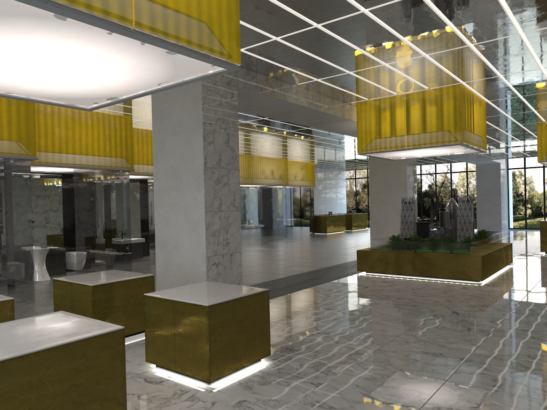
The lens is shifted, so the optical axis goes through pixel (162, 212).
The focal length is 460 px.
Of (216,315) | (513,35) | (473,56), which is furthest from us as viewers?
(473,56)

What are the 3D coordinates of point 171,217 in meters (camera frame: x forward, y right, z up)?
(10.86, 0.20, -0.12)

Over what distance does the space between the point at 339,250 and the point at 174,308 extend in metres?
19.7

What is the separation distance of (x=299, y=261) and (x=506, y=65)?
10.5 metres

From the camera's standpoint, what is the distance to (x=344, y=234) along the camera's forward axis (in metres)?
36.3

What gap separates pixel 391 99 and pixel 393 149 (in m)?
1.62

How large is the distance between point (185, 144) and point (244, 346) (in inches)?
205

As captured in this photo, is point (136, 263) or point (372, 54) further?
point (136, 263)

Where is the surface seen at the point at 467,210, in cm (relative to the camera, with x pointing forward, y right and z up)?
(1577, 1055, 6)

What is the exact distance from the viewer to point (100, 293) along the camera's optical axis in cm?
812

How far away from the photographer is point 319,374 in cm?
663

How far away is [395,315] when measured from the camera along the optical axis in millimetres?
9956

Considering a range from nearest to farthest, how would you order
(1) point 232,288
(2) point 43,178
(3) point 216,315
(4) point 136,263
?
(3) point 216,315 < (1) point 232,288 < (2) point 43,178 < (4) point 136,263

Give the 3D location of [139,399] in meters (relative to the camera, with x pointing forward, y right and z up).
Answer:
(5.92, -0.31, -2.43)

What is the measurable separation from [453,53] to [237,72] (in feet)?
16.2

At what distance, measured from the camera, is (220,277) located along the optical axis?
1051 centimetres

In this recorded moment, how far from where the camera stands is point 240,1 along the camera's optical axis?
25.0ft

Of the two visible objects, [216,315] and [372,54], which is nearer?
[216,315]

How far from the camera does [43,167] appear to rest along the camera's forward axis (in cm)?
1538

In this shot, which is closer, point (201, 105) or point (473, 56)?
point (201, 105)

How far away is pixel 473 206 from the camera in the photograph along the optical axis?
1567 cm

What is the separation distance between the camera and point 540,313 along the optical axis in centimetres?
989

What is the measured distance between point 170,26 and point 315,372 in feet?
17.0
